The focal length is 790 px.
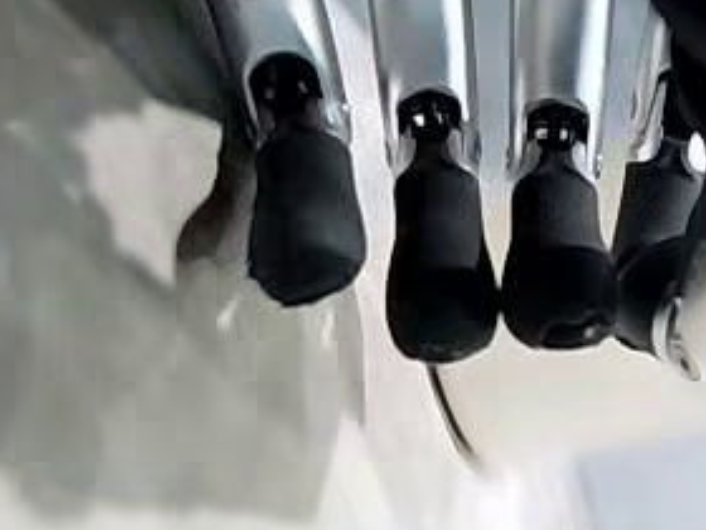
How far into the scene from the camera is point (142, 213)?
0.11 m

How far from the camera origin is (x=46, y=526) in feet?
0.28

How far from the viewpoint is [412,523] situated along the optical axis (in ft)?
0.64

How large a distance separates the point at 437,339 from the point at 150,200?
44mm

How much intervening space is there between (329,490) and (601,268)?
67 millimetres

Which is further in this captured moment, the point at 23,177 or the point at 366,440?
the point at 366,440

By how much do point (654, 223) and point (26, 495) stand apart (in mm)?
98

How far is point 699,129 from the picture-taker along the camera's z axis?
0.07 meters

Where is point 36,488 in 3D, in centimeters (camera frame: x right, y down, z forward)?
(-2.9, 2.1, 8.5)

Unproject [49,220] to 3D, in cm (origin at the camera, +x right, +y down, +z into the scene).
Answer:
(-3.1, -0.5, 9.2)

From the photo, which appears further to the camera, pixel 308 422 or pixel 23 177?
pixel 308 422

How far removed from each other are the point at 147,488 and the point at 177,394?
1.2 centimetres

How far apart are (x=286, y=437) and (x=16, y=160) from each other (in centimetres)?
6.5

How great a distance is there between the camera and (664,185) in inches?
5.23

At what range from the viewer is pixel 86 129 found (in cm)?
10.0

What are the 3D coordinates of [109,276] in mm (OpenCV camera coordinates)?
(-27, 1, 100)

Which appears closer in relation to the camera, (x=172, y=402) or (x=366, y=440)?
(x=172, y=402)

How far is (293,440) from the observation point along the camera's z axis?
13.8 centimetres

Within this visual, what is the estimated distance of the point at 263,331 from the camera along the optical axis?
0.437 ft

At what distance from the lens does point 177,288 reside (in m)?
0.11

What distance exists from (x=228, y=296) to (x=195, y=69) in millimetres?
35
